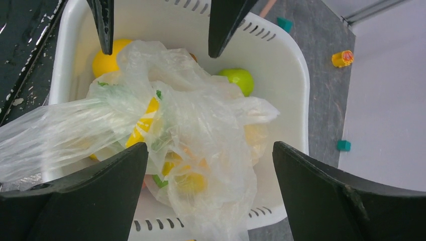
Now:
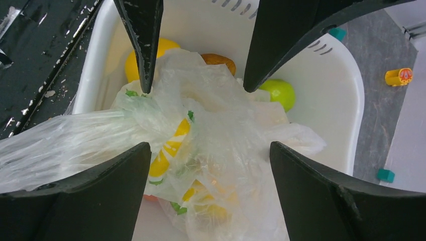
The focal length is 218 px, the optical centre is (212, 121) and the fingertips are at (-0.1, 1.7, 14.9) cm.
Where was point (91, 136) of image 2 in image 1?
[73, 123]
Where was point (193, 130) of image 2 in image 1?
[162, 106]
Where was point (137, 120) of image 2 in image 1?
[111, 105]
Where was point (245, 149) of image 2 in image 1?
[210, 118]
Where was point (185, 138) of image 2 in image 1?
[155, 114]
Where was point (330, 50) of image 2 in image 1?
[274, 36]
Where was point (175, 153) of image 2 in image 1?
[148, 129]
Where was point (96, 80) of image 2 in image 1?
[67, 75]
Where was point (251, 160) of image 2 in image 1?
[216, 128]
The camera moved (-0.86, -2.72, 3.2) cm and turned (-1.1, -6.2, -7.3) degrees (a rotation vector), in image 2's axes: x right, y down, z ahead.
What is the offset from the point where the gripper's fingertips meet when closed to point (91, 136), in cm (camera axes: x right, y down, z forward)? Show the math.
In image 1: (73, 123)
Lens distortion: small
Corrected for the turn = (73, 123) rotated by (1.1, 6.2, 7.3) degrees = (105, 104)
Parallax in y = 104 − 136 = -32 px
Pixels from centre = 104 − 121 = -17 px
Depth = (focal length × move down − pixels from centre × move ahead) ÷ parallax = (218 × (-2.72) − (-17) × 3.2) ÷ (-32) = (-592.96 − (-54.4)) ÷ (-32) = -538.56 ÷ (-32) = 16.8 cm
Right of the camera = (x − centre x) × depth ÷ focal length = (91 − 212) × 16.8 ÷ 218 = -9.3 cm
Down from the camera = (y − centre y) × depth ÷ focal length = (136 − 121) × 16.8 ÷ 218 = 1.2 cm
Offset = (right, down, depth) − fingertips = (-9.3, 1.2, 16.8) − (-0.1, 1.7, 14.9) = (-9.2, -0.5, 1.9) cm
Between the fingers? no
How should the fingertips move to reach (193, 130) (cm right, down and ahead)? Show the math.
In image 1: (162, 106)
Lens distortion: small
Corrected for the turn = (162, 106) rotated by (1.1, 6.2, 7.3) degrees = (189, 97)
Parallax in y = 97 − 130 = -33 px
Pixels from centre = 97 − 121 = -24 px
Depth = (focal length × move down − pixels from centre × move ahead) ÷ parallax = (218 × (-2.72) − (-24) × 3.2) ÷ (-33) = (-592.96 − (-76.8)) ÷ (-33) = -516.16 ÷ (-33) = 15.6 cm
Right of the camera = (x − centre x) × depth ÷ focal length = (193 − 212) × 15.6 ÷ 218 = -1.4 cm
Down from the camera = (y − centre y) × depth ÷ focal length = (130 − 121) × 15.6 ÷ 218 = 0.6 cm
Offset = (right, down, depth) − fingertips = (-1.4, 0.6, 15.6) − (-0.1, 1.7, 14.9) = (-1.3, -1.1, 0.7) cm
Between the fingers? maybe
